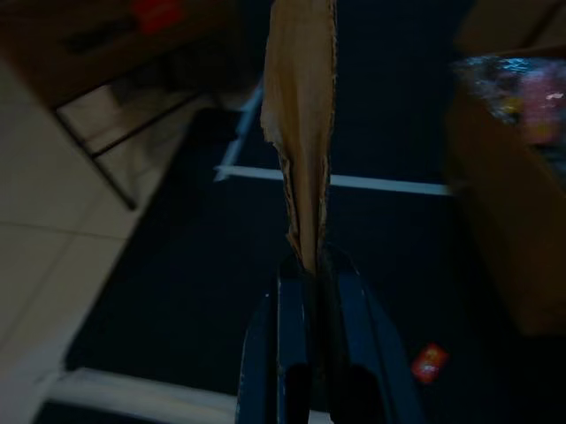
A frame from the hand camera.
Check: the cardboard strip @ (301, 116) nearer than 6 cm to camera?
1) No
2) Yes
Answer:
1
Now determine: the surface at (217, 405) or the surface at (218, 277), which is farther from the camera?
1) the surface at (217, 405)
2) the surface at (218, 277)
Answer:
2
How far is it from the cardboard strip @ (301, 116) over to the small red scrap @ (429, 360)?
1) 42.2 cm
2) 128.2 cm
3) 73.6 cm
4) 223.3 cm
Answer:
3
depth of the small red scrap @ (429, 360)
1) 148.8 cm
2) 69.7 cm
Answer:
2
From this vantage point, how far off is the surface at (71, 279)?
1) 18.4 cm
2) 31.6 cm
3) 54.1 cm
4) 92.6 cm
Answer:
4
